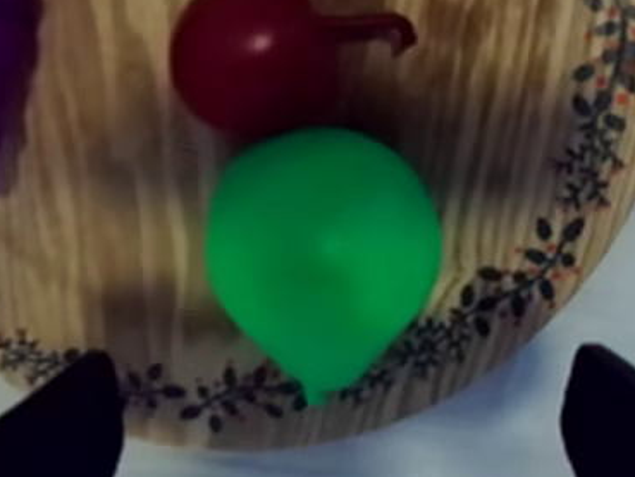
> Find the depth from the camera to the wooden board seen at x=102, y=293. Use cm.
24.3cm.
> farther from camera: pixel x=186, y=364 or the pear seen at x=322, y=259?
Pixel x=186, y=364.
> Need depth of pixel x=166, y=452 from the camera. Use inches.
10.6in.
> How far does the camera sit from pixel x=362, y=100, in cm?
22.2cm.
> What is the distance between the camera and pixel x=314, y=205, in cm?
17.5cm.
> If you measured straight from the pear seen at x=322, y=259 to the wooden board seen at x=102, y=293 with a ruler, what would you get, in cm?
10.8cm.
